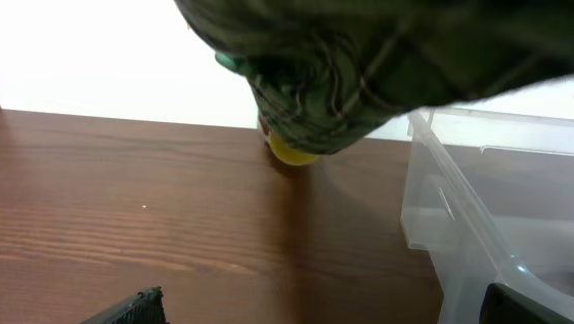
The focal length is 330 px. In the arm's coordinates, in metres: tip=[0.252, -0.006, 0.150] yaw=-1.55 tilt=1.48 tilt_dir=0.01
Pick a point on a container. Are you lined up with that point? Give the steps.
Container: pixel (522, 214)
Going straight down, the gripper lands: below the picture
Error right in the picture ≈ 0.278 m
Error up in the picture ≈ 0.276 m
Picture right, in the arm's axes = (cos(yaw), sin(yaw)) = (cos(-1.55), sin(-1.55)) = (0.021, -1.000)
Picture up, in the arm's axes = (-sin(yaw), cos(yaw)) = (1.000, 0.021)
Move = error right × picture right + error up × picture up = 0.278 × (0.021, -1.000) + 0.276 × (1.000, 0.021) = (0.282, -0.272) m
New position = tip + move = (0.252, -0.006) + (0.282, -0.272) = (0.534, -0.278) m
Distance to move = √(0.282² + (-0.272)²) = 0.392 m
Lined up (within 0.02 m)? 0.392 ≥ 0.02, so no
